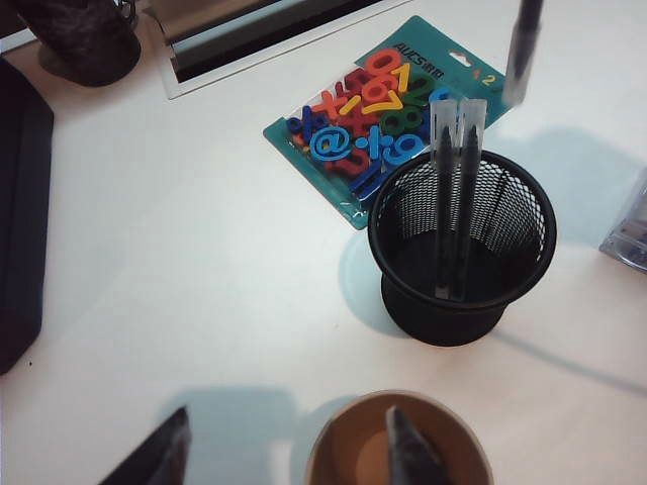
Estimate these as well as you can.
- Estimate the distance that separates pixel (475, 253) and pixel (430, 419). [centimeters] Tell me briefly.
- Looks like 13.7 centimeters.
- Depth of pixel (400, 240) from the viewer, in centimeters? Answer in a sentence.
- I'd estimate 32.2 centimeters.
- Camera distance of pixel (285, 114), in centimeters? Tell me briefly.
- 39.8 centimeters from the camera.
